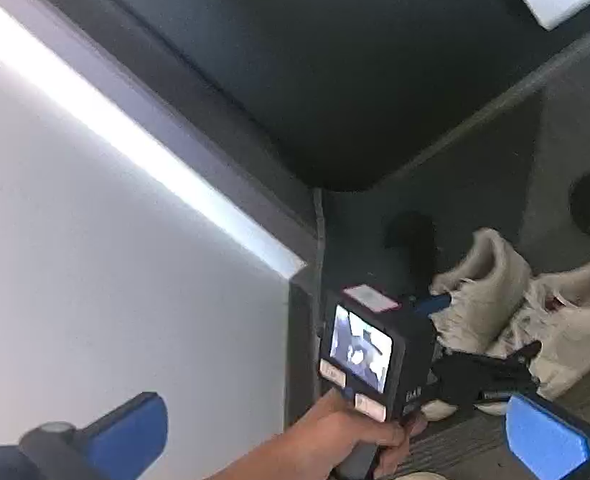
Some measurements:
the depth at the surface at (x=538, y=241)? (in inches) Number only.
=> 30.0
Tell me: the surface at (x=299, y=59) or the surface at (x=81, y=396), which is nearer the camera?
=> surface at (x=81, y=396)
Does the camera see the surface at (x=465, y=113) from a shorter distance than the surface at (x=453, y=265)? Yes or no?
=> No.
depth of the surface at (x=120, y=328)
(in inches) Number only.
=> 29.3
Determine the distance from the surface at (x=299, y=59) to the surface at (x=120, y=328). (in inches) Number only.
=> 24.5
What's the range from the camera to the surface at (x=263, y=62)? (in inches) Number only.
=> 41.0
